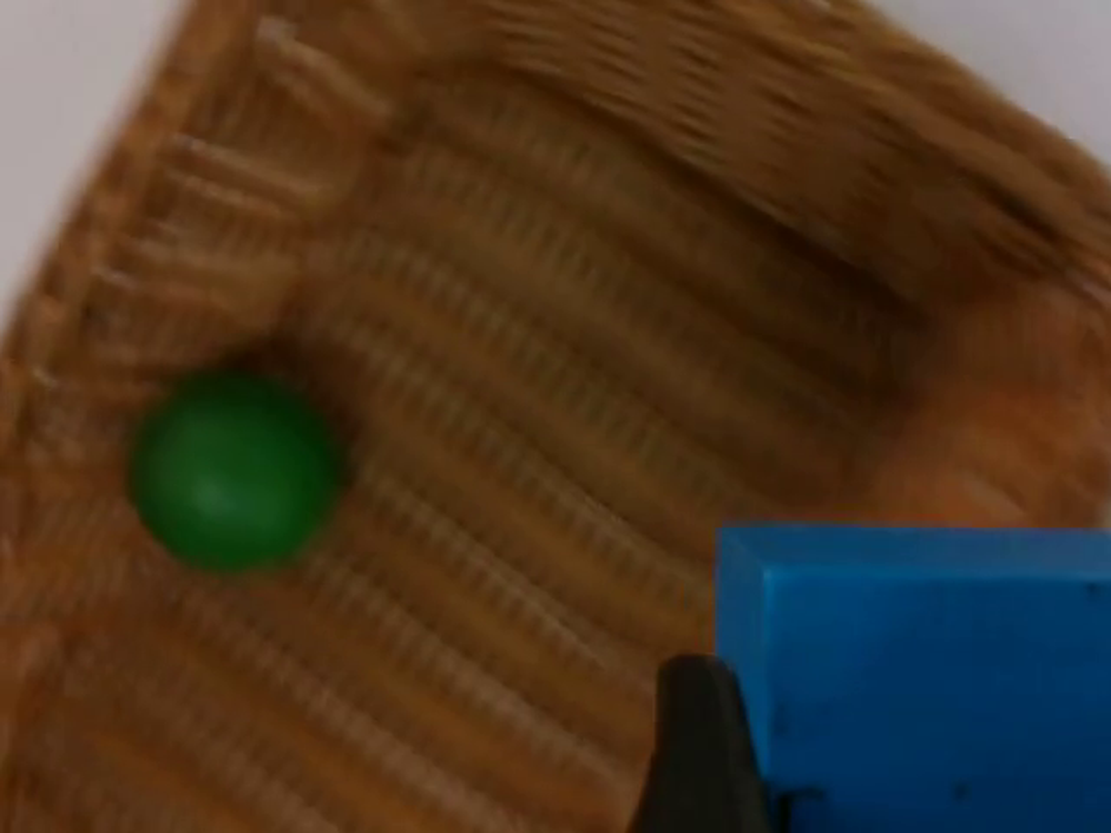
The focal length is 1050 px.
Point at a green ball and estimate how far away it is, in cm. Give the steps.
Position in the image: (235, 472)
Edge pixels: (163, 542), (305, 400)
Size in pixels = √((305 − 163)² + (542 − 400)²) = 201 px
True size ≈ 4.1 cm
Distance from the camera = focal length × true size ÷ size in pixels = 1050 × 4.1 ÷ 201 = 21.4 cm
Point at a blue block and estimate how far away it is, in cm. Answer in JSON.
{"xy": [920, 677], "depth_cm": 10.2}
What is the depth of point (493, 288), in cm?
24.6
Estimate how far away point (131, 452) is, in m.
0.23
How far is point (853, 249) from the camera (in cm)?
22.8
